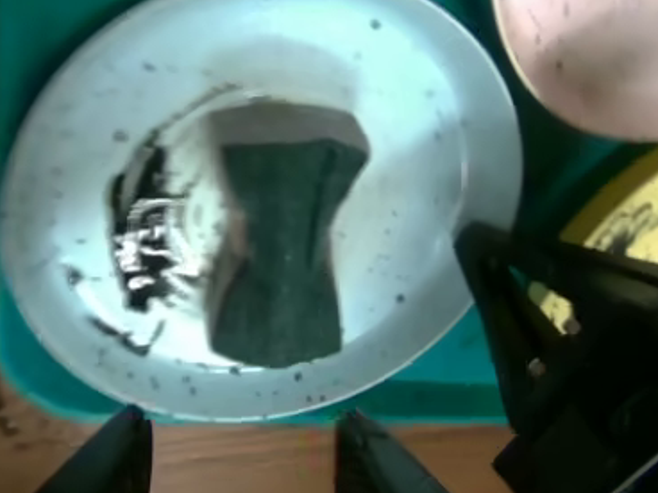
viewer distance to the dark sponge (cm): 19
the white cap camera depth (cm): no white cap visible
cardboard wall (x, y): can't see any cardboard wall
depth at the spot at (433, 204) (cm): 24
